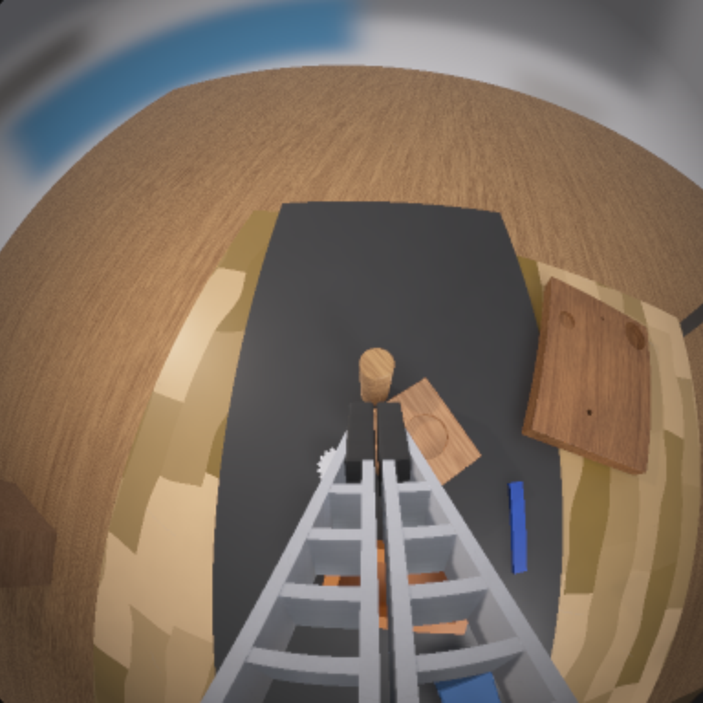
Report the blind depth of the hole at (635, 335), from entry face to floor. 1.2 cm
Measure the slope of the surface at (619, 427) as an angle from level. 0°
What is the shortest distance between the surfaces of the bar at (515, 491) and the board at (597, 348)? 4.1 cm
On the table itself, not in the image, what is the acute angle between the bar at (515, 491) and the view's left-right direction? 90°
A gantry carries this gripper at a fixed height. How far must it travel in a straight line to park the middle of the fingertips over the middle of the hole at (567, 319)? 23.9 cm
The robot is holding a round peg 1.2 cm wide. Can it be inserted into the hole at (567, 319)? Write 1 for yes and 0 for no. 1
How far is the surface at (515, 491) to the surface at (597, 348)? 17.1 cm
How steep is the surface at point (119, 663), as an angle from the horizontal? 0°
